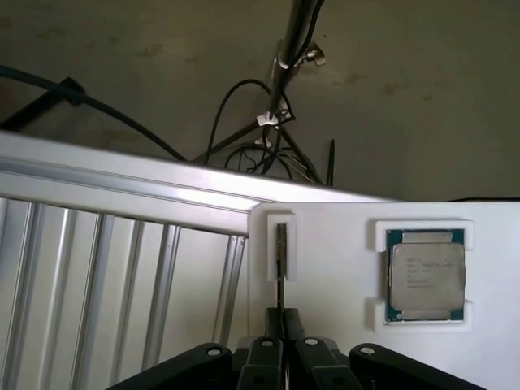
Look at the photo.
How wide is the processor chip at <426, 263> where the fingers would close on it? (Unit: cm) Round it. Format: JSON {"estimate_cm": 4}
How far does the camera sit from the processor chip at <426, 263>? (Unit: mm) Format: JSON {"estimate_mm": 178}
